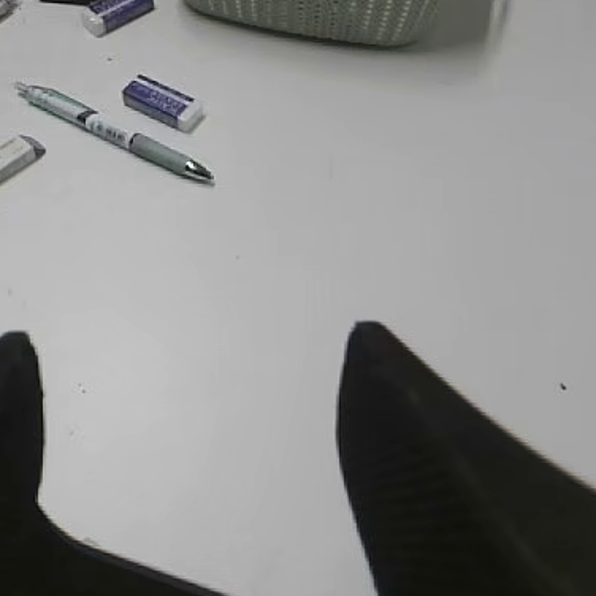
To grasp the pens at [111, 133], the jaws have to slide left.
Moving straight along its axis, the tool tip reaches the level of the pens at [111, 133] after 34.5 centimeters.
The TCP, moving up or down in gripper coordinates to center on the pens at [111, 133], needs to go 6.8 centimeters down.
